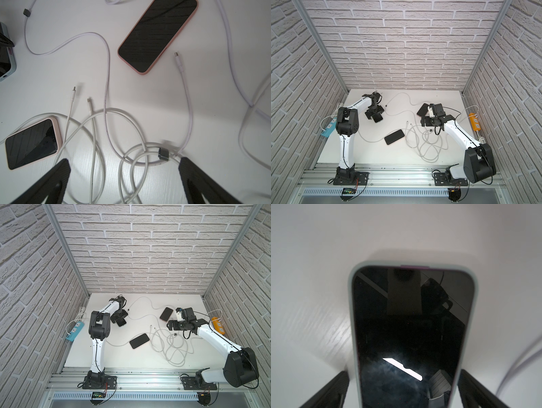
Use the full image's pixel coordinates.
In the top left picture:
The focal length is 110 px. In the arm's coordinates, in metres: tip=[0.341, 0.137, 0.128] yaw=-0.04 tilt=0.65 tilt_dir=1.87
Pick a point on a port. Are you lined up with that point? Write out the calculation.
Port: pixel (5, 76)
Where the gripper would land if lowered straight down: (142, 140)
Offset right in the picture ≈ -0.368 m
Offset up in the picture ≈ 0.139 m
Picture right, in the arm's axes = (cos(yaw), sin(yaw)) = (cos(-0.04), sin(-0.04)) = (0.999, -0.040)
Picture up, in the arm's axes = (-sin(yaw), cos(yaw)) = (0.040, 0.999)
Move = offset right × picture right + offset up × picture up = -0.368 × (0.999, -0.040) + 0.139 × (0.040, 0.999) = (-0.362, 0.154) m
New position = tip + move = (0.341, 0.137) + (-0.362, 0.154) = (-0.021, 0.291) m
Distance to move = √((-0.362)² + 0.154²) = 0.393 m
Lined up (within 0.02 m)? 0.393 ≥ 0.02, so no
